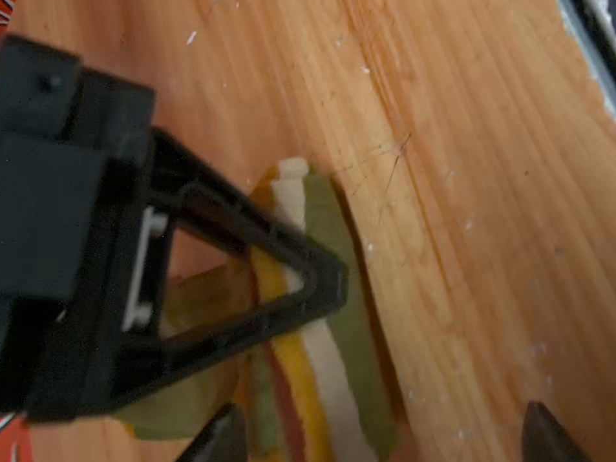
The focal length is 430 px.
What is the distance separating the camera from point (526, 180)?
0.120 m

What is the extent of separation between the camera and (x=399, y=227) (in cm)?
15.8

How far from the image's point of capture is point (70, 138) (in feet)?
0.312

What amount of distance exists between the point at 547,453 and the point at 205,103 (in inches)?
9.04

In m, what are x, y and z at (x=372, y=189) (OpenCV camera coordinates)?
(0.026, -0.016, 0.167)

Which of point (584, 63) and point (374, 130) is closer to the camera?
point (584, 63)

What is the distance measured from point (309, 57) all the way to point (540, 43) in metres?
0.101

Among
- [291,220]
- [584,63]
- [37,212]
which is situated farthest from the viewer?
[291,220]

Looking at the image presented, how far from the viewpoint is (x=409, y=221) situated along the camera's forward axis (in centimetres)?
15.5

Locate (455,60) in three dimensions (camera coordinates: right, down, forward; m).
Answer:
(0.049, -0.053, 0.133)

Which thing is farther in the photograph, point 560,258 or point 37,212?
point 560,258

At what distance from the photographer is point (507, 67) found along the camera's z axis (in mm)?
121

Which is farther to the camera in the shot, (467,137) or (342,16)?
(342,16)

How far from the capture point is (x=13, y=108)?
8.6cm

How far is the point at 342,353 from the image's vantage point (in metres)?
0.144

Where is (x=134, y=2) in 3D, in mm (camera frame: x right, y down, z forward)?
(-120, -153, 317)

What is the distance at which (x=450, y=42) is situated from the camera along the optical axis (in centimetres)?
13.4

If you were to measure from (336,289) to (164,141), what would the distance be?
6.8cm

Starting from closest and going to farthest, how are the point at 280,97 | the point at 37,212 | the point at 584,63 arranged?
the point at 37,212 < the point at 584,63 < the point at 280,97

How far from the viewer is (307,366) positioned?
14.2 cm

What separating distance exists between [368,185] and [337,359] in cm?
6.1

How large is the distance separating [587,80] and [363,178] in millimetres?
86
